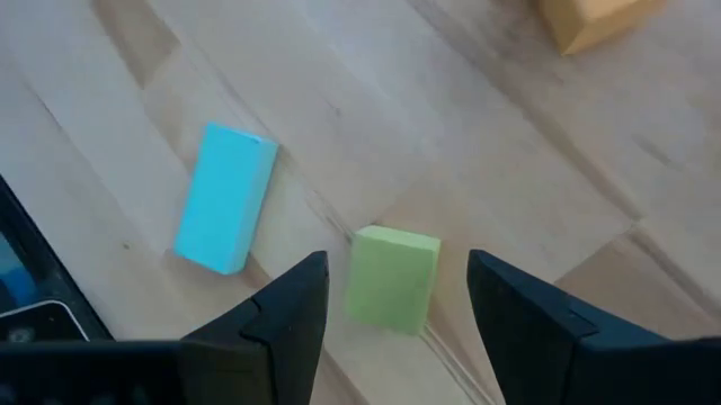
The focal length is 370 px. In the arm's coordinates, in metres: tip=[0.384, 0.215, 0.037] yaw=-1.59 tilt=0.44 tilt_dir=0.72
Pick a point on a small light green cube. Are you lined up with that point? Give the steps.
Small light green cube: at (392, 277)
Going straight down, the gripper lands at: (413, 256)
Error right in the picture ≈ -0.008 m
Error up in the picture ≈ -0.008 m
Picture right, in the arm's axes = (cos(yaw), sin(yaw)) = (cos(-1.59), sin(-1.59)) = (-0.019, -1.000)
Picture up, in the arm's axes = (-sin(yaw), cos(yaw)) = (1.000, -0.019)
Move = error right × picture right + error up × picture up = -0.008 × (-0.019, -1.000) + (-0.008) × (1.000, -0.019) = (-0.008, 0.008) m
Target = tip + move = (0.384, 0.215) + (-0.008, 0.008) = (0.376, 0.223) m
Length of the move = √((-0.008)² + 0.008²) = 0.011 m
Lined up (within 0.02 m)? 0.011 < 0.02, so yes
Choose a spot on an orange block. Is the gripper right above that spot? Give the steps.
Orange block: at (601, 20)
Going straight down, the gripper lands at: (413, 256)
Error right in the picture ≈ 0.055 m
Error up in the picture ≈ 0.074 m
Picture right, in the arm's axes = (cos(yaw), sin(yaw)) = (cos(-1.59), sin(-1.59)) = (-0.019, -1.000)
Picture up, in the arm's axes = (-sin(yaw), cos(yaw)) = (1.000, -0.019)
Move = error right × picture right + error up × picture up = 0.055 × (-0.019, -1.000) + 0.074 × (1.000, -0.019) = (0.073, -0.056) m
Target = tip + move = (0.384, 0.215) + (0.073, -0.056) = (0.457, 0.159) m
Length of the move = √(0.073² + (-0.056)²) = 0.092 m
Lined up (within 0.02 m)? 0.092 ≥ 0.02, so no
